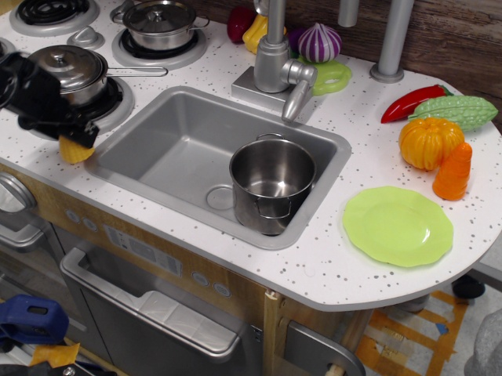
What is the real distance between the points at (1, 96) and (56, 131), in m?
0.103
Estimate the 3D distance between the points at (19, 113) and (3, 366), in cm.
27.8
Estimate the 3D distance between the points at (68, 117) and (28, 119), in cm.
4.9
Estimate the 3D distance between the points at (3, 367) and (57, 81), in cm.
29.7
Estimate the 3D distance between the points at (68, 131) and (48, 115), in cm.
2.3
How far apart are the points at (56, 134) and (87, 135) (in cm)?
4.5
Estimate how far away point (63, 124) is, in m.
0.468
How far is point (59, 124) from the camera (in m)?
0.483
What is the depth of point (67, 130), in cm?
46.5
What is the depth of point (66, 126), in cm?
46.6
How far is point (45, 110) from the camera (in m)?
0.461
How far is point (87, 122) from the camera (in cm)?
46.4
